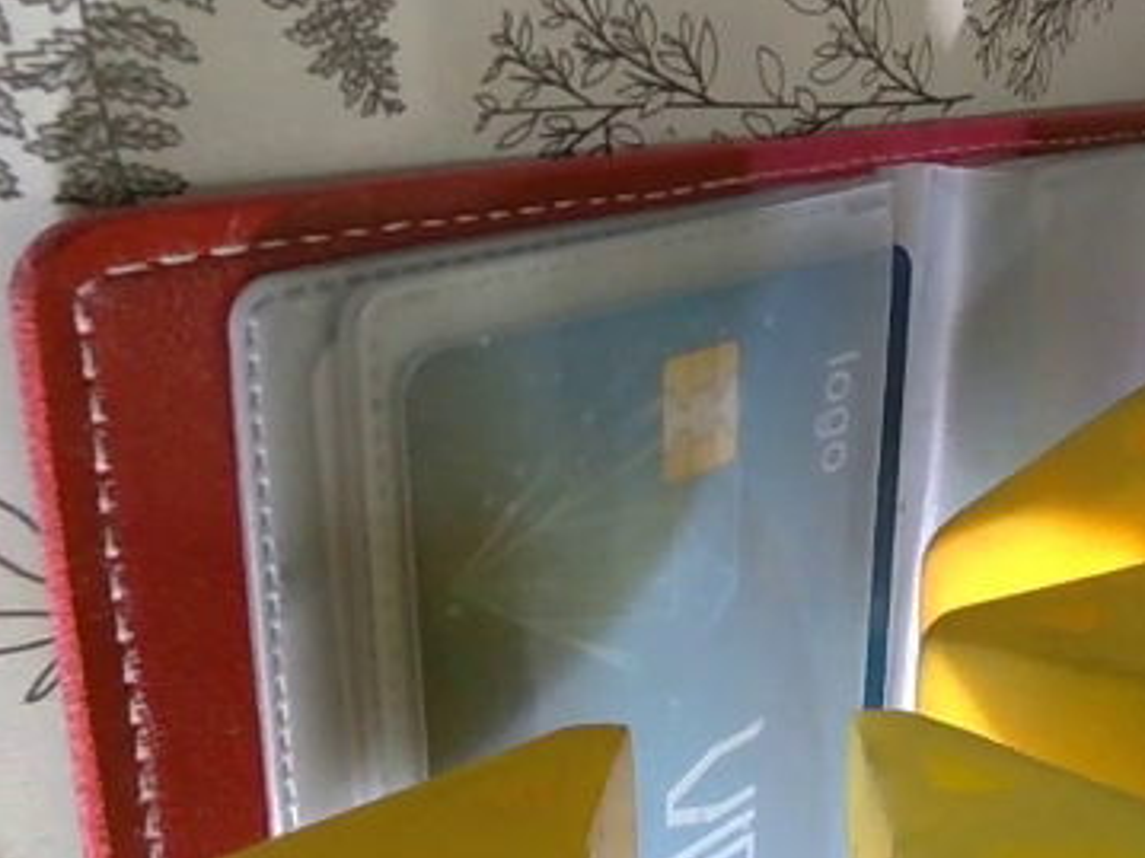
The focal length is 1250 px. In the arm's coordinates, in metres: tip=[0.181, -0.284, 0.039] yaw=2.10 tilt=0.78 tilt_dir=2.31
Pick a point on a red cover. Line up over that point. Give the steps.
Red cover: pixel (122, 298)
Going straight down, the gripper lands at: (590, 680)
Gap right in the image ~ -0.032 m
Gap up in the image ~ 0.041 m
Image right, in the arm's axes = (cos(yaw), sin(yaw)) = (cos(2.10), sin(2.10)) = (-0.505, 0.863)
Image up, in the arm's axes = (-sin(yaw), cos(yaw)) = (-0.863, -0.505)
Move = gap right * image right + gap up * image up = -0.032 * (-0.505, 0.863) + 0.041 * (-0.863, -0.505) = (-0.019, -0.048) m
New position = tip + move = (0.181, -0.284) + (-0.019, -0.048) = (0.162, -0.332) m
Length of the move = sqrt((-0.019)**2 + (-0.048)**2) = 0.052 m
Already lined up (within 0.02 m)? 0.052 >= 0.02, so no
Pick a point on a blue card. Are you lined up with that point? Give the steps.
Blue card: pixel (639, 480)
Going straight down, the gripper lands at: (590, 680)
Gap right in the image ~ 0.006 m
Gap up in the image ~ 0.017 m
Image right, in the arm's axes = (cos(yaw), sin(yaw)) = (cos(2.10), sin(2.10)) = (-0.505, 0.863)
Image up, in the arm's axes = (-sin(yaw), cos(yaw)) = (-0.863, -0.505)
Move = gap right * image right + gap up * image up = 0.006 * (-0.505, 0.863) + 0.017 * (-0.863, -0.505) = (-0.018, -0.003) m
New position = tip + move = (0.181, -0.284) + (-0.018, -0.003) = (0.163, -0.287) m
Length of the move = sqrt((-0.018)**2 + (-0.003)**2) = 0.018 m
Lined up (within 0.02 m)? 0.018 < 0.02, so yes
